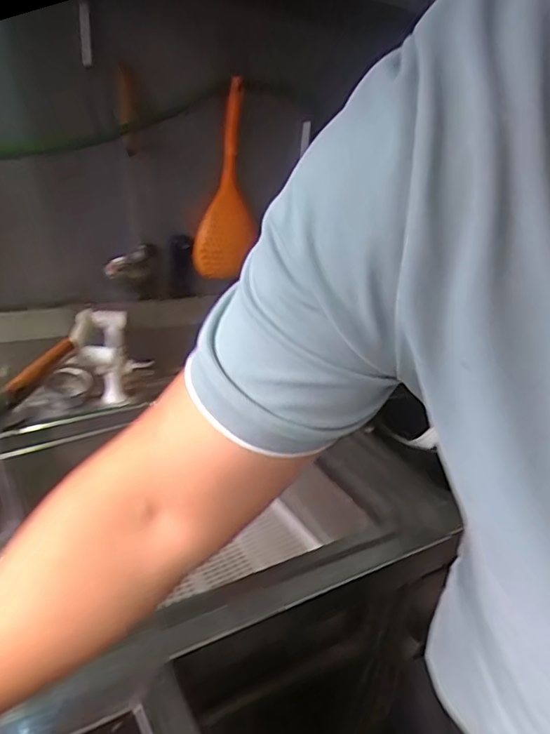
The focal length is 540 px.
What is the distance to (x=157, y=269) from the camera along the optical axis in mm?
958

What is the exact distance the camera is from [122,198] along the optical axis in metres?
0.959

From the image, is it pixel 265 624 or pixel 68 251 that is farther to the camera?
pixel 68 251

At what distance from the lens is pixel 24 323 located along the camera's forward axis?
2.830 ft

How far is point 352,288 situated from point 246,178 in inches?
35.79

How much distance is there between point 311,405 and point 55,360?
0.506 meters

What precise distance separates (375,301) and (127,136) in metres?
0.692

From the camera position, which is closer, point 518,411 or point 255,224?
point 518,411

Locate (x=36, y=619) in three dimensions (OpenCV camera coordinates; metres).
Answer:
(-0.127, 0.135, 0.286)

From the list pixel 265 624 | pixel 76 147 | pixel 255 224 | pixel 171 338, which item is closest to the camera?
pixel 265 624

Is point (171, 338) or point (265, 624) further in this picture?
point (171, 338)

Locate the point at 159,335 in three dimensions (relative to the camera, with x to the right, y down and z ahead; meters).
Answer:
(-0.211, -0.058, 0.982)

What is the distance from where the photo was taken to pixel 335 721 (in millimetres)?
1092

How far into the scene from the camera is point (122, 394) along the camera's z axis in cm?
92.5

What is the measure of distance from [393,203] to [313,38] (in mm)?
1088

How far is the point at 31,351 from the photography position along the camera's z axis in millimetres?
913

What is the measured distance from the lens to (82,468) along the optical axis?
0.311 meters

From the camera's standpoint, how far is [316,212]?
0.212 m

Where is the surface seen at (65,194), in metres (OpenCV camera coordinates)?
(-0.323, -0.267, 0.828)

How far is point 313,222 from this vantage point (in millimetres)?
212

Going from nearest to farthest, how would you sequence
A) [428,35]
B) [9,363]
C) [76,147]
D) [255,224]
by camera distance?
[428,35] → [76,147] → [9,363] → [255,224]

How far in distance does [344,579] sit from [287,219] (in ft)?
1.639

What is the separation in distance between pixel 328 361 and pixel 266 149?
0.932 meters
